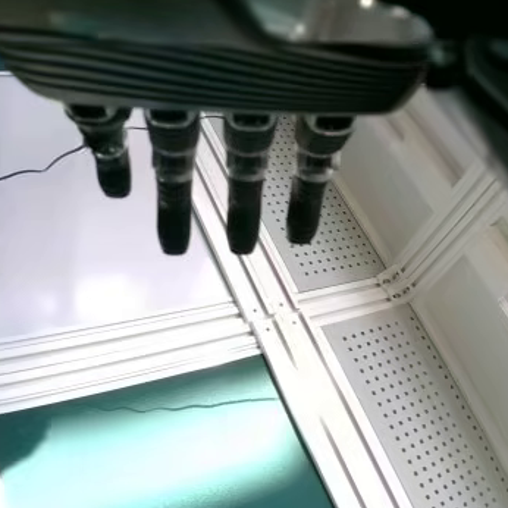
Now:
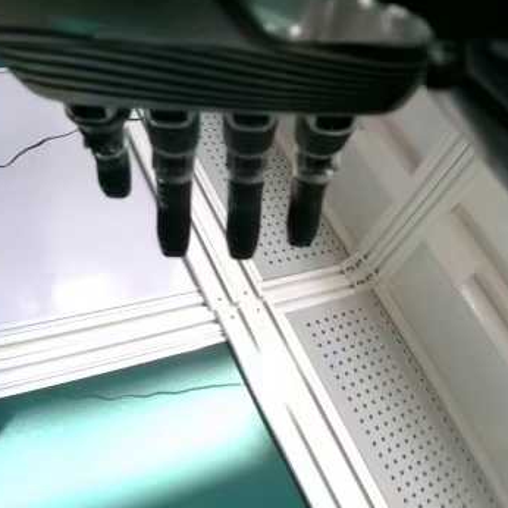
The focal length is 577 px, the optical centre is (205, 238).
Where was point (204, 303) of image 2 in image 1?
[239, 314]
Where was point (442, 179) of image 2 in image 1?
[485, 192]
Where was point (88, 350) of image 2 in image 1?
[121, 360]
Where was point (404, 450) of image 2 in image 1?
[439, 468]
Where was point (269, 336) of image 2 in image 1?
[305, 350]
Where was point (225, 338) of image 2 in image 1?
[260, 351]
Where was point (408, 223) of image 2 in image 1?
[448, 236]
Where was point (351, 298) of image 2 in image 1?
[387, 312]
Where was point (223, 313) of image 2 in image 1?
[259, 325]
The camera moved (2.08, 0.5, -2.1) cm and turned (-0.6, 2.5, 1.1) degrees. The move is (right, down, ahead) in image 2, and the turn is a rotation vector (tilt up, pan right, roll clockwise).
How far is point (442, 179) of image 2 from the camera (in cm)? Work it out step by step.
Same point in image 1: (485, 192)
Lens distortion: too large to triangulate
Depth ≈ 91.2 cm
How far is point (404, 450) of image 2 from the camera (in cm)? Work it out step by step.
Same point in image 1: (439, 468)
Lens distortion: too large to triangulate
Depth ≈ 90.9 cm
